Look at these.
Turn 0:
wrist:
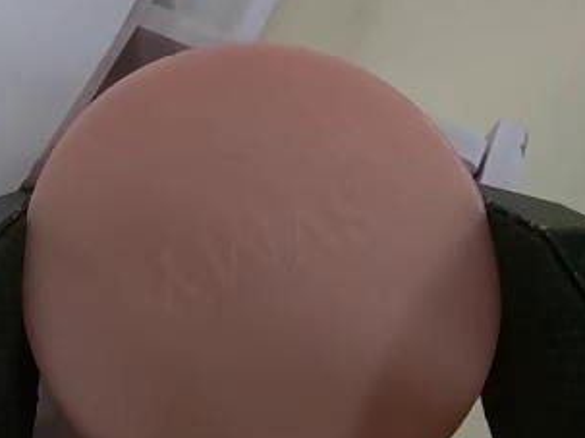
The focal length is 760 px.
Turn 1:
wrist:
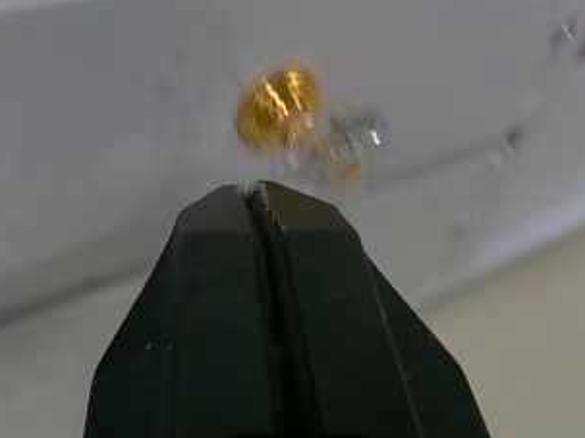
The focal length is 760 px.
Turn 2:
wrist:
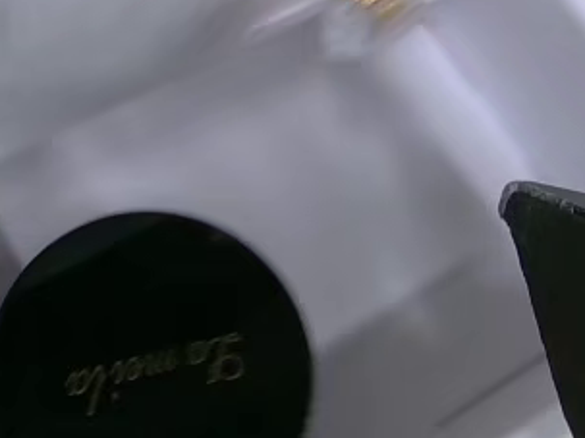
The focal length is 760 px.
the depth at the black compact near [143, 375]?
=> The depth is 11.8 cm.
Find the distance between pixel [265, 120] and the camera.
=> Around 18.9 cm.
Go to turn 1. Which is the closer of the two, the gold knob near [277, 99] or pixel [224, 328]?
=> Pixel [224, 328] is nearer.
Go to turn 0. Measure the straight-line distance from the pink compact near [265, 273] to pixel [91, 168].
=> I'd say 2.2 cm.
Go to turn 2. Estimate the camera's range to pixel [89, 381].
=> The camera is 11.5 cm from pixel [89, 381].
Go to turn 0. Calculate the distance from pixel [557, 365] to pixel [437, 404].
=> The distance is about 1.2 cm.
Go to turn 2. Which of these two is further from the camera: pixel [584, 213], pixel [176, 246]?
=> Pixel [176, 246].
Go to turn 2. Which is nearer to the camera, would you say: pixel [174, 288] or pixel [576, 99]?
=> Looks like pixel [174, 288].
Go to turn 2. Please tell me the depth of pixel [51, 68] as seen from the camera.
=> Approximately 9.6 cm.
